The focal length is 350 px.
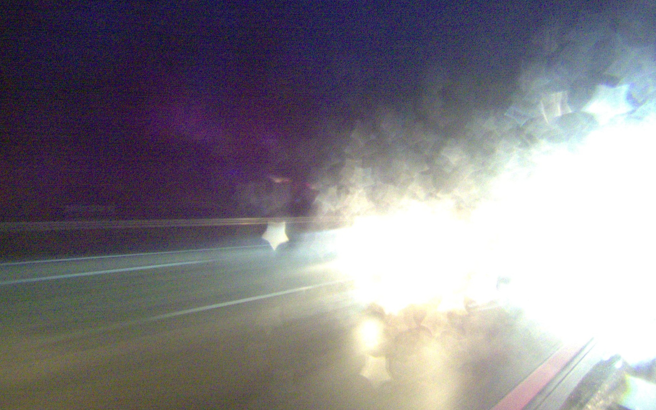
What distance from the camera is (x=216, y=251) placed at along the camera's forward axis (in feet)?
32.8

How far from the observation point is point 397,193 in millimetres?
33052

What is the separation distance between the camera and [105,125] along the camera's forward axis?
719 inches

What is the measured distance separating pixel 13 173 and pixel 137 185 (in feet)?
19.3

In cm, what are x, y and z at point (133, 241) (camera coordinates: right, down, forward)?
(-738, 134, 1300)

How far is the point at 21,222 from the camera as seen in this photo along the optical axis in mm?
11174

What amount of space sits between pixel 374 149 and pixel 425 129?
10.1 m

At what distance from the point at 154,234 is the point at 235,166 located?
84.7ft

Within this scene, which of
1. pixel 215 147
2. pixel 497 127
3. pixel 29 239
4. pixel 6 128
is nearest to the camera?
pixel 29 239

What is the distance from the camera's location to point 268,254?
9504 mm

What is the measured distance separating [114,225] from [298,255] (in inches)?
310

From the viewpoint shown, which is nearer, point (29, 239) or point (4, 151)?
point (29, 239)

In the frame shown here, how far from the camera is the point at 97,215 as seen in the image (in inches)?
490

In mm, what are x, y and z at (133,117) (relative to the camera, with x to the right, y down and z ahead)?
(-10584, -4601, 18578)

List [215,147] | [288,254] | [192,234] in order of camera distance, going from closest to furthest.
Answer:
[288,254], [192,234], [215,147]

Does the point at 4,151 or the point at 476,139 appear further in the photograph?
the point at 476,139

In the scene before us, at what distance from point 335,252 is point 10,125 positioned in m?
17.7

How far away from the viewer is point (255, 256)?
9213 mm

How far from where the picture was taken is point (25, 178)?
1658 cm

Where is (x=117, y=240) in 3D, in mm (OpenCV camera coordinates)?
(-7821, 1260, 12721)

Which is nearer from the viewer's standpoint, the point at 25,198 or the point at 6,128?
the point at 6,128

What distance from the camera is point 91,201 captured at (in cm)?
1240

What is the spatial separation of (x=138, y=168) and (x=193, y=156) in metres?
36.5
